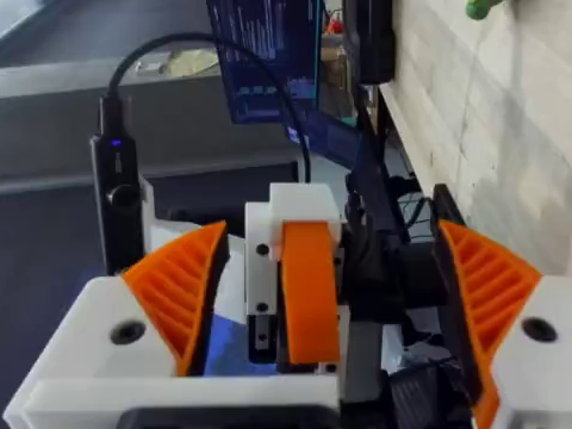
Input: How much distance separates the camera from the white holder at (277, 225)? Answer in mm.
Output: 221 mm
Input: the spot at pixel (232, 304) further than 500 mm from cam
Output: no
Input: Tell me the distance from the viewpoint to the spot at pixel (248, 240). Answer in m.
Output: 0.264 m
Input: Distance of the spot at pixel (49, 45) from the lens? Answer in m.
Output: 4.085 m
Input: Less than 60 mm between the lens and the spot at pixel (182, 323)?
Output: no
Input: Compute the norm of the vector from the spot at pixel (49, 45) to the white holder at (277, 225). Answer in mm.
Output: 4667 mm
